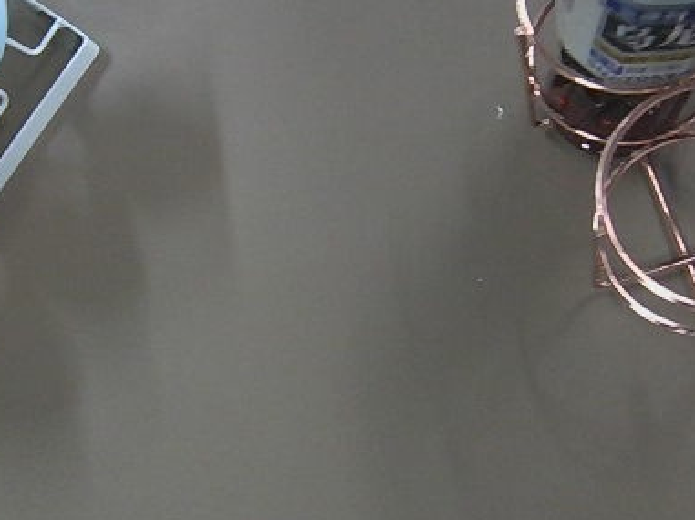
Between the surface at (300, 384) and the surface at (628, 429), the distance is 16 cm.
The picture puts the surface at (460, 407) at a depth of 42 cm.
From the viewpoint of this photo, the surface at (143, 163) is 49 cm away.
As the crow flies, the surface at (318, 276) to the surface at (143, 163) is 13 cm.
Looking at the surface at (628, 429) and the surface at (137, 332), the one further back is the surface at (137, 332).
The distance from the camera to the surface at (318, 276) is 45 cm.
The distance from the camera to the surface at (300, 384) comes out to 44 cm.
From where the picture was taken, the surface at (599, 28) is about 30 cm away.
